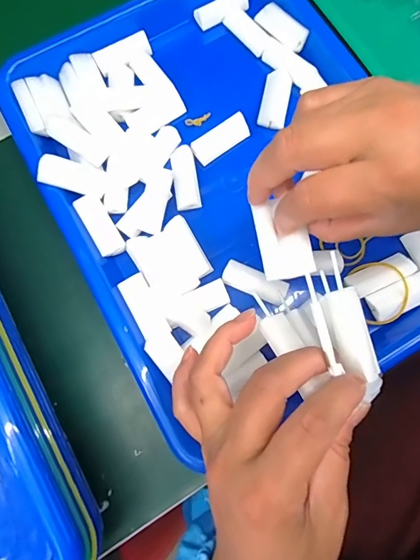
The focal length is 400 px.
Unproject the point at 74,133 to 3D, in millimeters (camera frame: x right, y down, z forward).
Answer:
(-100, -110, 297)

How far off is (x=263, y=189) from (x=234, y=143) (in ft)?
0.42

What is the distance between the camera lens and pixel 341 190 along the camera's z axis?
0.536 ft

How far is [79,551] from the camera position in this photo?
220 millimetres

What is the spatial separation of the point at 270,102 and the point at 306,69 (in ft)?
0.12

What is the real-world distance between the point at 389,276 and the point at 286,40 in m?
0.20

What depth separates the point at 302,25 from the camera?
30.1 cm

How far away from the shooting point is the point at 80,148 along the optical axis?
29.7 centimetres

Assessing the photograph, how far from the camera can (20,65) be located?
11.77 inches

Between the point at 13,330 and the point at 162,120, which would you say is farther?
the point at 162,120

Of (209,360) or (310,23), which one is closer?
(209,360)

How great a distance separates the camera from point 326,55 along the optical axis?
298 millimetres

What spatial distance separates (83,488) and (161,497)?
0.06 metres

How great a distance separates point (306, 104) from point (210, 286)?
0.465 feet

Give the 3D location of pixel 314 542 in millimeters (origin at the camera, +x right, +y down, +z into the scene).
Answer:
(46, 113, 184)

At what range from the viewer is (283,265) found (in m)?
0.21

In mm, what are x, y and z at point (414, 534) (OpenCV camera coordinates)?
(118, 145, 238)

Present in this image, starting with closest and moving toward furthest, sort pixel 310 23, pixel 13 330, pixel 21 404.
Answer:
pixel 21 404 < pixel 13 330 < pixel 310 23

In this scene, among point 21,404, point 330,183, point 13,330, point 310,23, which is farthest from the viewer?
point 310,23

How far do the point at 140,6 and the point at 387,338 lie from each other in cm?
32.8

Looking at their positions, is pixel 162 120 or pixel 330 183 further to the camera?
pixel 162 120

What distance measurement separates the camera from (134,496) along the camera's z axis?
0.28 metres

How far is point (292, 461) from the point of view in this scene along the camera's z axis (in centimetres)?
16.8
